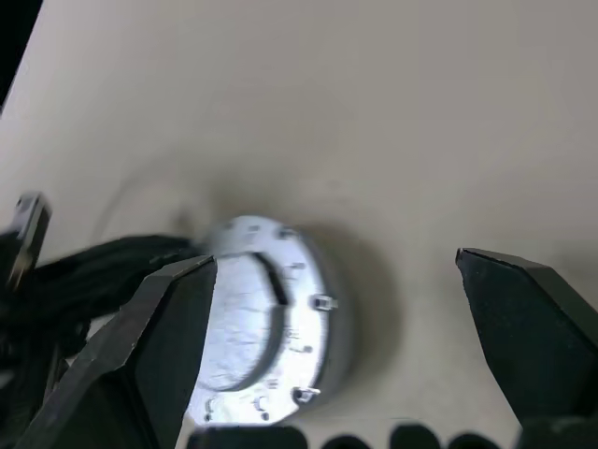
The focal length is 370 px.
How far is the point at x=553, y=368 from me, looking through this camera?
68 millimetres
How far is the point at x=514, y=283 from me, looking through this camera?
79 millimetres
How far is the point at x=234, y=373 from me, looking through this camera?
149 millimetres
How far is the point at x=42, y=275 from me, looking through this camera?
171 millimetres
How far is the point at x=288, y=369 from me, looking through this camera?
147 millimetres
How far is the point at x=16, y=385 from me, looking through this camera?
158 millimetres
